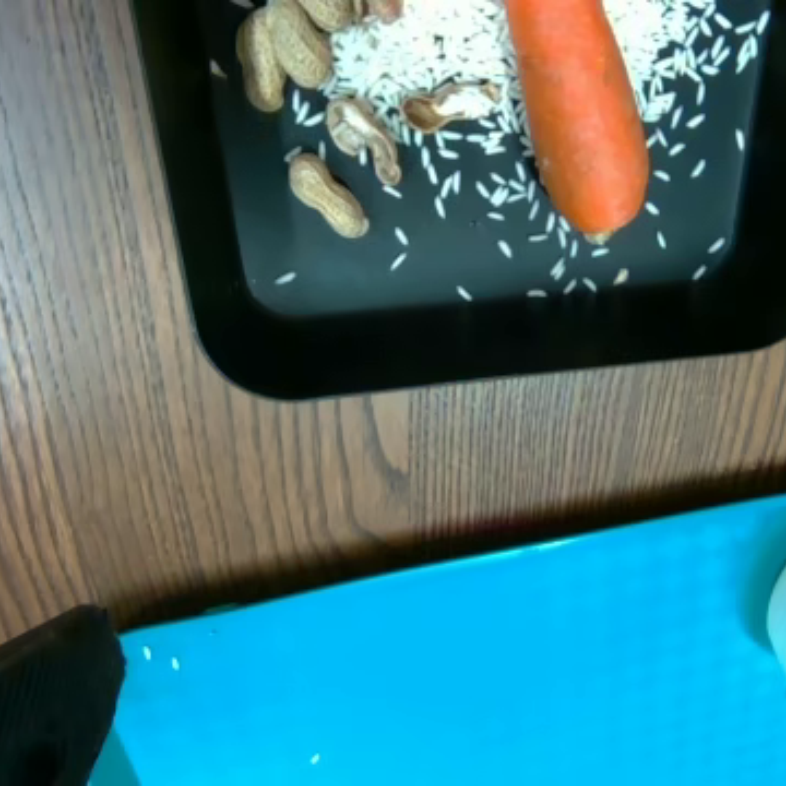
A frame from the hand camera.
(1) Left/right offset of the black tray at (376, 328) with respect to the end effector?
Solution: 2.6 centimeters left
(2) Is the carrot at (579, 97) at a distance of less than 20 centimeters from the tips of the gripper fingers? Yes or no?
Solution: Yes
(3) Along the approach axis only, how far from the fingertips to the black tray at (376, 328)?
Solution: About 14.5 centimeters
